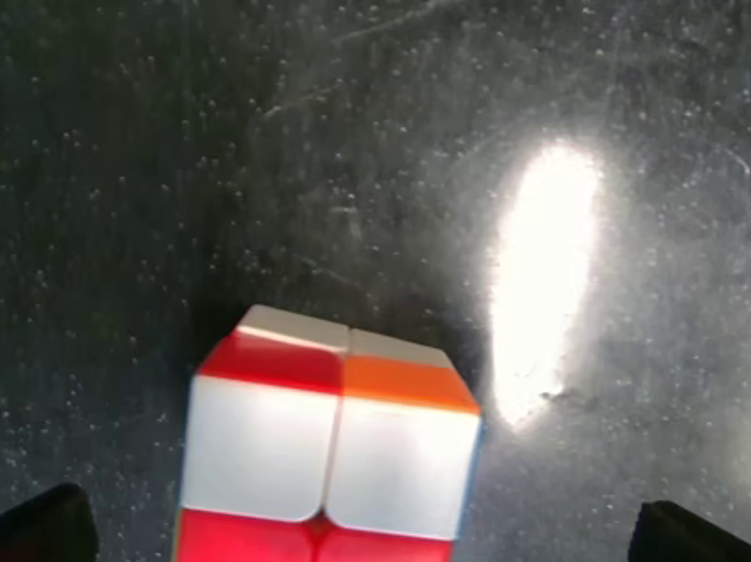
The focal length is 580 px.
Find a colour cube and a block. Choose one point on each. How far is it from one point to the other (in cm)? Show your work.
Colour cube: at (331, 439), depth ≈ 10.8 cm
Block: at (264, 398), depth ≈ 10.6 cm
Gap across the image ≈ 1.4 cm
Depth gap = 10.8 - 10.6 = 0.2 cm
Total distance = sqrt(gap across the image^2 + depth gap^2) = sqrt(1.4^2 + 0.2^2) = 1.4 cm
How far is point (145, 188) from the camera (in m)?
0.148
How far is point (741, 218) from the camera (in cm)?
15.6
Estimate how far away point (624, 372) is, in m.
0.163
